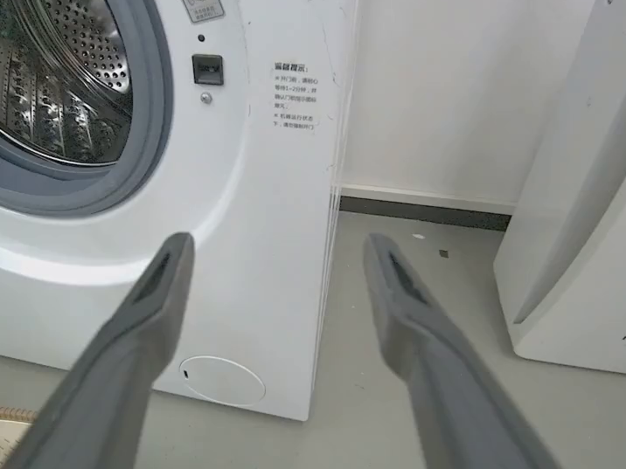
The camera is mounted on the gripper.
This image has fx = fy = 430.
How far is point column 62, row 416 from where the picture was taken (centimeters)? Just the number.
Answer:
6.0
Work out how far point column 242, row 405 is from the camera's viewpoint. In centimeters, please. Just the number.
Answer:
57.4
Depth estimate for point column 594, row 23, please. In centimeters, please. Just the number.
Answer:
53.4
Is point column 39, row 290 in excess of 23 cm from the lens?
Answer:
yes
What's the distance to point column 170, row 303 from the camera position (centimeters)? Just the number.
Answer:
8.5
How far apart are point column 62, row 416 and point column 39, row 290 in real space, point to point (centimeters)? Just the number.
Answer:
51.0
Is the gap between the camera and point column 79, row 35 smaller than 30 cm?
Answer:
no
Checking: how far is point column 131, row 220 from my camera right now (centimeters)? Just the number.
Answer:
41.4
